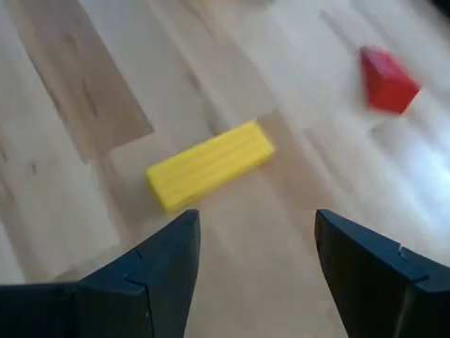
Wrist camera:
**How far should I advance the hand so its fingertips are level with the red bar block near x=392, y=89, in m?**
0.134 m

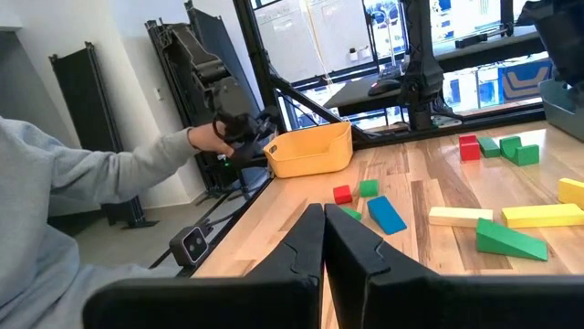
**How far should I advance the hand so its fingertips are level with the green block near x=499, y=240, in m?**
0.170 m

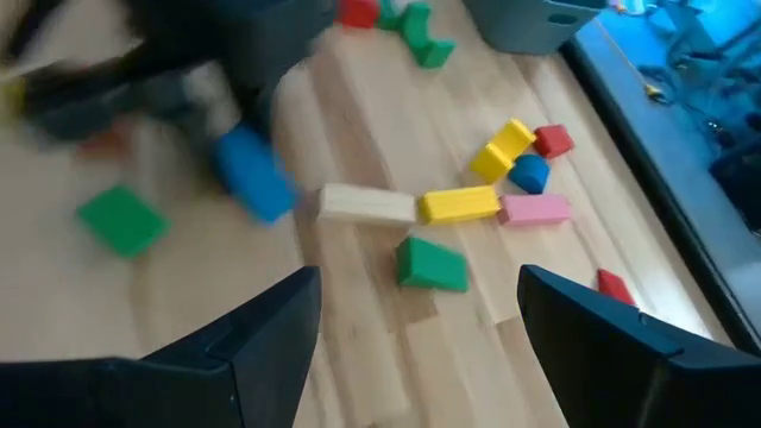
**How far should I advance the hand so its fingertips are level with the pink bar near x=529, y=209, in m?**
0.230 m

